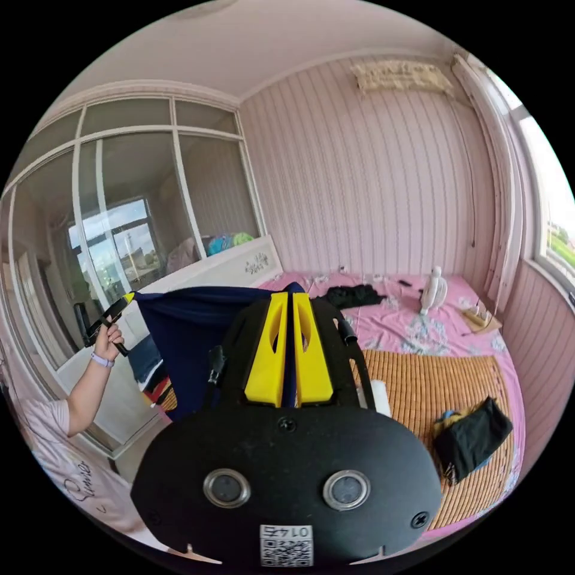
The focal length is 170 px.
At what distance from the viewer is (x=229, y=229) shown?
2.286 meters

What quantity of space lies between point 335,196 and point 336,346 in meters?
1.886

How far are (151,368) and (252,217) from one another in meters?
1.982

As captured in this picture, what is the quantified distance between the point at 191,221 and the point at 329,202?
4.624 ft

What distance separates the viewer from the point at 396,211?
4.422ft

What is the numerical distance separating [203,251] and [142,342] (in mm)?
980

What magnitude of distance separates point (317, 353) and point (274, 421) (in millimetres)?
37

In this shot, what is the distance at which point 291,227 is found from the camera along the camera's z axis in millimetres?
1996

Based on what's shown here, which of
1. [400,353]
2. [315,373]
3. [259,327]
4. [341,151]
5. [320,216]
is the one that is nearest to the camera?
[315,373]

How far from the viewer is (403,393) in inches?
23.81

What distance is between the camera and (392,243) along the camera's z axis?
1521 mm

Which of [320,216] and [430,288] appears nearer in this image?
[430,288]

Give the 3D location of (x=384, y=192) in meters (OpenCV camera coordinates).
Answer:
(0.954, -0.976, 1.317)

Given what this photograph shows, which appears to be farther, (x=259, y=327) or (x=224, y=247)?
(x=224, y=247)

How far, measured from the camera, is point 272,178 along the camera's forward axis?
1755 millimetres

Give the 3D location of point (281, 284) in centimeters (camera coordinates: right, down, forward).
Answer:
(-7.0, -9.3, 195.4)

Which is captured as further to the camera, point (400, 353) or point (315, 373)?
point (400, 353)

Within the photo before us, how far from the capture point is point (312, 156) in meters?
1.437

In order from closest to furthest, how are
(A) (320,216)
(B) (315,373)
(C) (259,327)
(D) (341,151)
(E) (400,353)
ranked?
(B) (315,373) < (C) (259,327) < (E) (400,353) < (D) (341,151) < (A) (320,216)

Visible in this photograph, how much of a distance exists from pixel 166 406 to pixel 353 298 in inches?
62.74

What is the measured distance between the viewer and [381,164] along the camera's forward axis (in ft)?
3.889

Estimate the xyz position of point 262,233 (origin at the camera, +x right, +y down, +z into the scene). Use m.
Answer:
(-0.334, -0.772, 2.134)

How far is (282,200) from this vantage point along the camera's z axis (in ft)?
6.119
